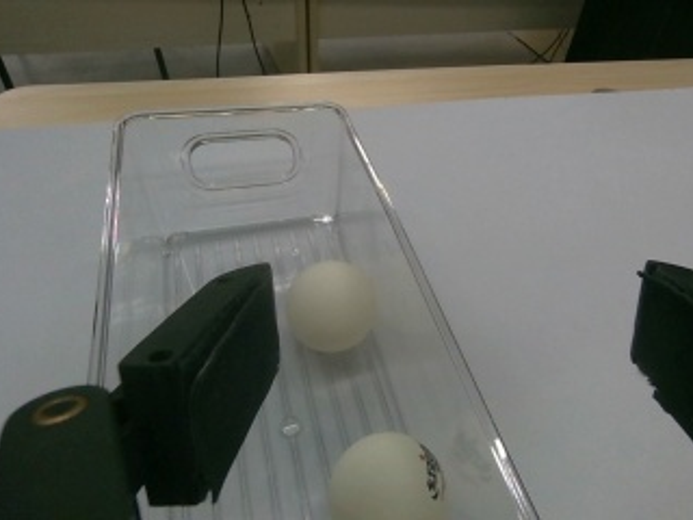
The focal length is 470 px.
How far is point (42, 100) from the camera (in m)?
0.355
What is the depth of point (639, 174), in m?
0.363
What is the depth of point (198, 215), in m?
0.256
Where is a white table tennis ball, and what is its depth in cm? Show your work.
Location: (388, 479)
Edges: (332, 475), (442, 475)
Apparent size = 442 - 332 = 110 px
Real size ≈ 3.6 cm
Depth = focal length · real size / apparent size = 470 · 3.6 / 110 = 15.4 cm
